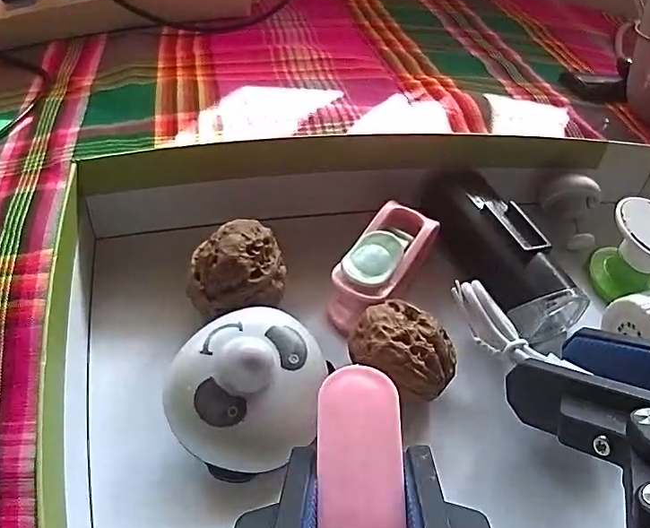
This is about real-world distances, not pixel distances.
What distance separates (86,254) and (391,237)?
97mm

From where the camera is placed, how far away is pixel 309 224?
0.196m

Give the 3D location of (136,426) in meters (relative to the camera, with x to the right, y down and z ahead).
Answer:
(-0.051, 0.043, 0.138)

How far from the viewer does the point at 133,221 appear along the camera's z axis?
0.182 meters

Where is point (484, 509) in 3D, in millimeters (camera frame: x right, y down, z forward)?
(42, 65, 132)

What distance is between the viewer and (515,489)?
0.136m

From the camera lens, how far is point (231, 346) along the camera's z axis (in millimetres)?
132

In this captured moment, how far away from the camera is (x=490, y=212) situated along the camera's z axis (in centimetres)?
17.7

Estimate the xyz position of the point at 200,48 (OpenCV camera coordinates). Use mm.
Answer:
(-72, -125, 296)

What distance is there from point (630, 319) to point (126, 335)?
0.157 m

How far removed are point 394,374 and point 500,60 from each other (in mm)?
271

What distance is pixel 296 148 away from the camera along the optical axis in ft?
0.583

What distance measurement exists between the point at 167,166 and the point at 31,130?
11.4cm

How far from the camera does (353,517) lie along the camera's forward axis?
0.097 m

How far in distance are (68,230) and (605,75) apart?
0.340 meters

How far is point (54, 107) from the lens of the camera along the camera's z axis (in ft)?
0.811

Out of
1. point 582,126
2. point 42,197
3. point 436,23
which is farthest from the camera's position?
point 436,23

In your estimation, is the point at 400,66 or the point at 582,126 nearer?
the point at 582,126

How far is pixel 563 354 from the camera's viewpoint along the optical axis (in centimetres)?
15.4

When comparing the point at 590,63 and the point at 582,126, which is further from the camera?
the point at 590,63

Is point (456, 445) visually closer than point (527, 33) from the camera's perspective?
Yes

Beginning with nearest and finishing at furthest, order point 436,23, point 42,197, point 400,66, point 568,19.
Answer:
point 42,197, point 400,66, point 436,23, point 568,19

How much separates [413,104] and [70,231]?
0.599 feet
